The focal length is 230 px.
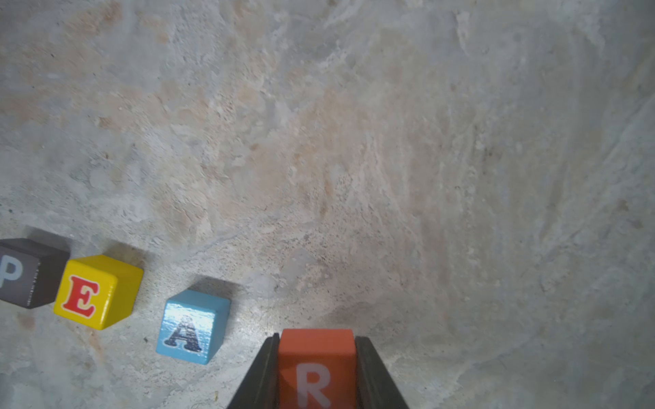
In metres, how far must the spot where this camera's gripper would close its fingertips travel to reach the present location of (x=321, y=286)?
0.048

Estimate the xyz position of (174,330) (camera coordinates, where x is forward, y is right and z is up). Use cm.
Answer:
(12.4, -7.7, -5.7)

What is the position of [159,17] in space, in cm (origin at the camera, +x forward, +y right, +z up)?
(14.4, -9.9, 11.7)

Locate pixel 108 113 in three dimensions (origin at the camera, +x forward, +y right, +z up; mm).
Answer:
(144, -132, 61)

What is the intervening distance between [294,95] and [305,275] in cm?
10.4

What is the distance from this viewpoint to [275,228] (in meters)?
0.142

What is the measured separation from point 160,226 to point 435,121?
181 millimetres

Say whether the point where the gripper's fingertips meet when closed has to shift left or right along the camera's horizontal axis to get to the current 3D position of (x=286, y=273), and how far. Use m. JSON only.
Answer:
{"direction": "left", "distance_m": 0.020}

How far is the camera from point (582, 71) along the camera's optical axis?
0.462 feet

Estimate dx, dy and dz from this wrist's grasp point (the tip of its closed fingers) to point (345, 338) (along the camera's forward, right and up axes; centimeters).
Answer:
(0.0, 1.1, 0.3)

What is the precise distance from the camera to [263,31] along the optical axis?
143mm

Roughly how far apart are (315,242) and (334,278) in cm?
2.4

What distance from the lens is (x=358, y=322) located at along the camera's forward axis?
5.55 inches

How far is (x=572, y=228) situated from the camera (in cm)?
14.0

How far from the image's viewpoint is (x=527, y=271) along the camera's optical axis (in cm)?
14.0

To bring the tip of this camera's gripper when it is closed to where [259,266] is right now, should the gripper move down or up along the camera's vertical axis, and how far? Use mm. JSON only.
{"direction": "up", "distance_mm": 22}

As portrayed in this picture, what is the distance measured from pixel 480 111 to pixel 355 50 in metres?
0.085

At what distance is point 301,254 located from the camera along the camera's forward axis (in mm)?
142

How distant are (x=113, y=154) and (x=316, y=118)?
12.9 centimetres

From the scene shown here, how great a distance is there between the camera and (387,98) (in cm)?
14.2

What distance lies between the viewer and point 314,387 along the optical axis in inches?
3.26

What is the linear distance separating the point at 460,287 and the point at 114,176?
224mm
